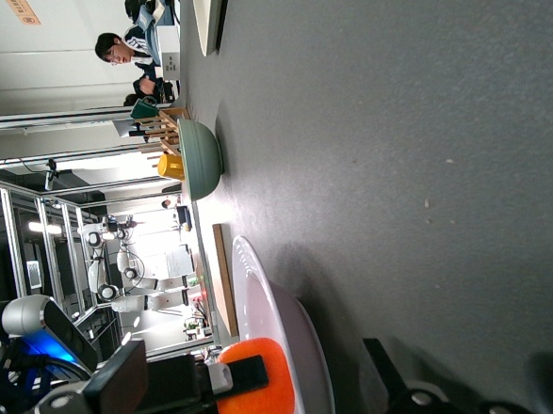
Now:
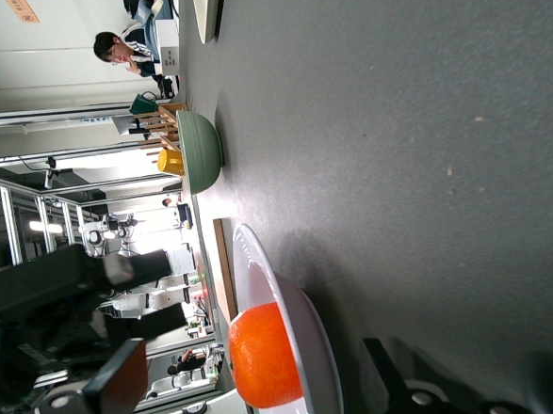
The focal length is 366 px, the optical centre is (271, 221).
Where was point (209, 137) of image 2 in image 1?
[209, 146]
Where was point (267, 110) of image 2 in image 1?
[265, 126]
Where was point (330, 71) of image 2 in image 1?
[323, 99]
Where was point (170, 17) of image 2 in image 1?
[172, 23]
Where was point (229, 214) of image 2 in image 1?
[228, 219]
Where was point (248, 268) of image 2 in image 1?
[246, 278]
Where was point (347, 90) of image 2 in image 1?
[338, 119]
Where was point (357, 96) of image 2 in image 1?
[348, 126]
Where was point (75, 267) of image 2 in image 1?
moved
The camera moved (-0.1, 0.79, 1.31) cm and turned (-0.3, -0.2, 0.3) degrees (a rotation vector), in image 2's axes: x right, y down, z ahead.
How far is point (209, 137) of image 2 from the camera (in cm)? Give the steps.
Match in image 1: (209, 146)
Lens distortion: small
Corrected for the turn = (209, 146) rotated by (0.3, 0.2, -0.3) degrees = (210, 144)
Shift in y = 144 - 137 = 7 px, too small to triangulate
Depth ~ 53.4 cm
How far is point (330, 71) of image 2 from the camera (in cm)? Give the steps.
Match in image 1: (323, 99)
Lens distortion: small
Corrected for the turn = (323, 99) rotated by (0.3, 0.2, -0.3) degrees = (324, 97)
Shift in y = 97 - 71 = 26 px
Pixels from centre = 97 - 221 = -124 px
Depth = (focal length * move down - pixels from centre * move ahead) / shift = (366 * 0.79 - (-124) * 1.31) / 26 = (289.14 - (-162.44)) / 26 = 451.58 / 26 = 17.4 cm
